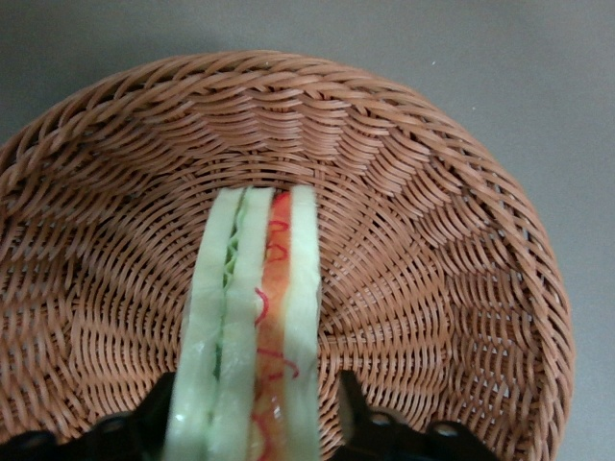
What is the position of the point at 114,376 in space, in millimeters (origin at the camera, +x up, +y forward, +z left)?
(-78, 204, 107)

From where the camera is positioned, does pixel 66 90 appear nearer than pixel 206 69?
No

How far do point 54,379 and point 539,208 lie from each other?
281mm

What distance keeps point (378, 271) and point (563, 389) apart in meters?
0.102

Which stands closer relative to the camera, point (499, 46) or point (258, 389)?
point (258, 389)

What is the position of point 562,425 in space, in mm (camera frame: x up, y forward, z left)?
(-90, 175, -119)

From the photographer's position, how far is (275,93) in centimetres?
15.3

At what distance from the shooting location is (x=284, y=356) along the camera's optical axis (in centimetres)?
13.4

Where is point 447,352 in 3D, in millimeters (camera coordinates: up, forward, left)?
(-66, 210, -78)

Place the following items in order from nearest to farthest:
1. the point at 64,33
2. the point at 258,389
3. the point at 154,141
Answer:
the point at 258,389 < the point at 154,141 < the point at 64,33

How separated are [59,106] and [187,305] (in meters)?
0.092

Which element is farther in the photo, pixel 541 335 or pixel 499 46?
pixel 499 46

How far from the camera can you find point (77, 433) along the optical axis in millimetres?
195

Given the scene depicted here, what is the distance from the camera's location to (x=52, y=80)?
0.636 ft

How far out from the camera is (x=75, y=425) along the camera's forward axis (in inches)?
7.64

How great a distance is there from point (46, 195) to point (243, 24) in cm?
12.7

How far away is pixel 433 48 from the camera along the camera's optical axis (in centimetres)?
20.1

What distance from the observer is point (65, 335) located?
0.635 ft

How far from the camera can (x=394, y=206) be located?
193mm

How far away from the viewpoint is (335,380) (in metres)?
0.212

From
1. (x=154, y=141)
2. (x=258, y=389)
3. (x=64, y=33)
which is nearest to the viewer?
(x=258, y=389)

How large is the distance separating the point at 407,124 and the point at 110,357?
0.634 feet

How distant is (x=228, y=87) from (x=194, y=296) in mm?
84
